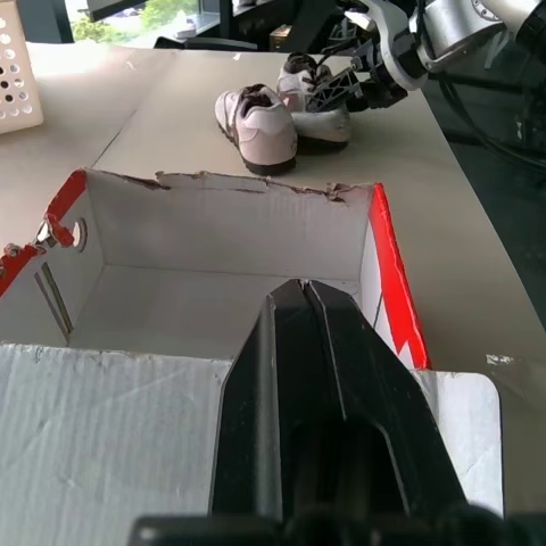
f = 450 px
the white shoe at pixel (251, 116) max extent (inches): 4
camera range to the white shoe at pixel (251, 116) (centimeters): 39
